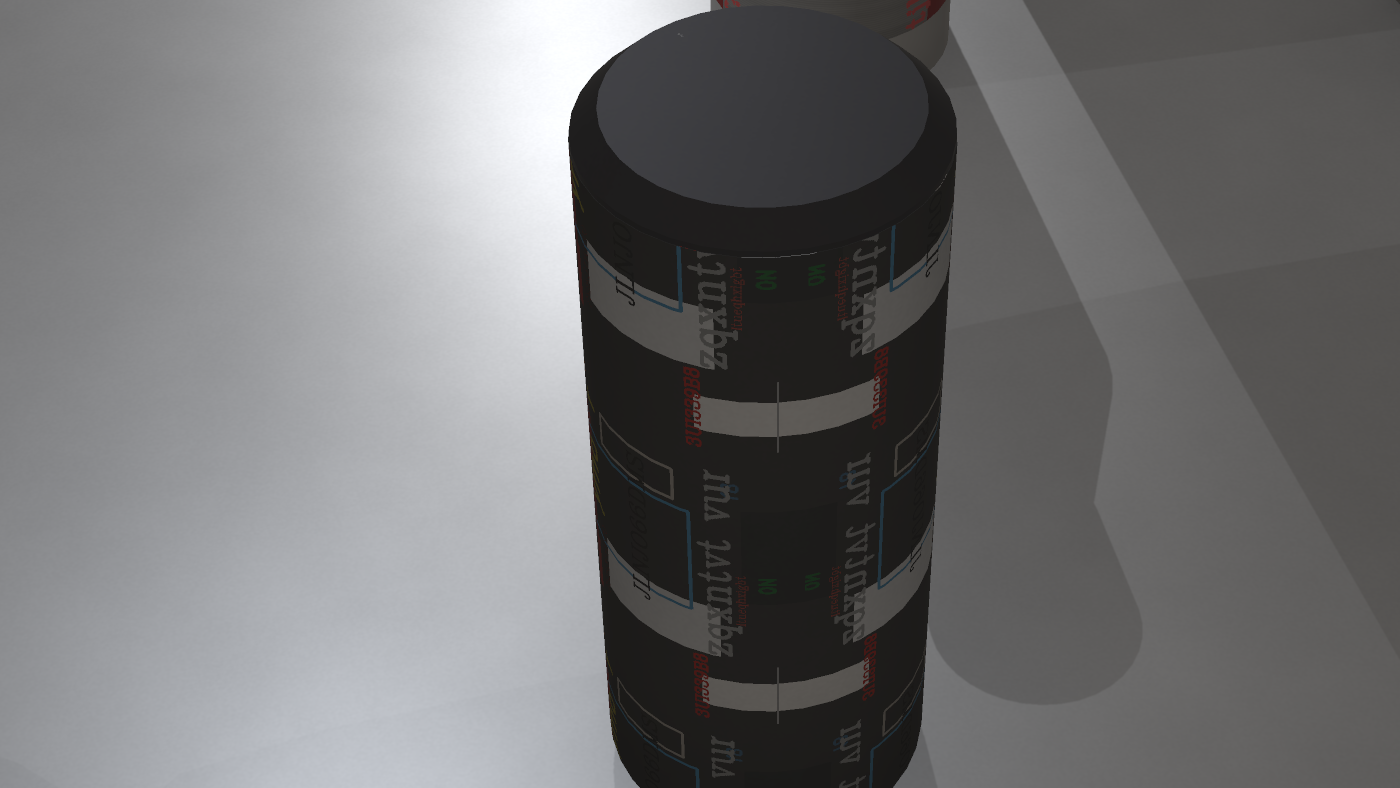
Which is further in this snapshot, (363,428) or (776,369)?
(363,428)

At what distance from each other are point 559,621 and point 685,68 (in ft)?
0.45

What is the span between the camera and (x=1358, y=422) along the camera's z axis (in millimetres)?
486

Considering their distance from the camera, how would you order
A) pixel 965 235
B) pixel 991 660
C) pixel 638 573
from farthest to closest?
pixel 965 235 → pixel 991 660 → pixel 638 573

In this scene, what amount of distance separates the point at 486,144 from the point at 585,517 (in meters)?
0.12

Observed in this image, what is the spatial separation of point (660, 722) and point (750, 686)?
0.073 ft

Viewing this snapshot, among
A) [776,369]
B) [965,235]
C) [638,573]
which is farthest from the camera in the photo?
[965,235]

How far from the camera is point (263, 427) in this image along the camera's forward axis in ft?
1.61

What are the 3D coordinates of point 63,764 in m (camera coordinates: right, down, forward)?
(-0.109, 0.063, 0.433)

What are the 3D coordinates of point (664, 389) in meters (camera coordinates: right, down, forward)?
(-0.005, -0.001, 0.349)

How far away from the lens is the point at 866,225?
0.33m

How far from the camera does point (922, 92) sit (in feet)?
1.13

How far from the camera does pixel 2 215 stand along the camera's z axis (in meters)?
0.54

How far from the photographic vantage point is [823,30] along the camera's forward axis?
1.162ft

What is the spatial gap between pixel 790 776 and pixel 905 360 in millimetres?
84

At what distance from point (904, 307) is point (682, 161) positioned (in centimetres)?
3.7

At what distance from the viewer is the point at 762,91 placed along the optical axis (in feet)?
1.13

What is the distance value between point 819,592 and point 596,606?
0.298 ft

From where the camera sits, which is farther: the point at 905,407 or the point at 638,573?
the point at 638,573

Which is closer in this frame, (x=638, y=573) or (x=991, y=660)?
(x=638, y=573)

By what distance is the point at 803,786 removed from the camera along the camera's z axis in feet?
1.33

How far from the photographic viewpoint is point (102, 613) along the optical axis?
45.7cm

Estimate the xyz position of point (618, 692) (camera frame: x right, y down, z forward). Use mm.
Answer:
(-13, 49, 412)
